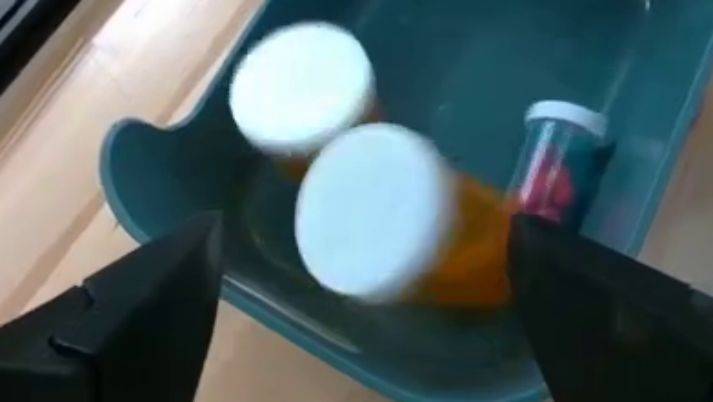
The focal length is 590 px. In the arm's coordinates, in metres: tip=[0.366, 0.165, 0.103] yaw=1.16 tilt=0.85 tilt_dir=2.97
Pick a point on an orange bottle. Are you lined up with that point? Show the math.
Orange bottle: at (401, 217)
Spot straight below the gripper: (401, 279)
Gap right in the picture ≈ 0.001 m
Gap up in the picture ≈ 0.015 m
Picture right, in the arm's axes = (cos(yaw), sin(yaw)) = (cos(1.16), sin(1.16)) = (0.399, 0.917)
Picture up, in the arm's axes = (-sin(yaw), cos(yaw)) = (-0.917, 0.399)
Move = gap right × picture right + gap up × picture up = 0.001 × (0.399, 0.917) + 0.015 × (-0.917, 0.399) = (-0.013, 0.007) m
New position = tip + move = (0.366, 0.165) + (-0.013, 0.007) = (0.353, 0.172) m
Length of the move = √((-0.013)² + 0.007²) = 0.015 m
Lined up (within 0.02 m)? 0.015 < 0.02, so yes
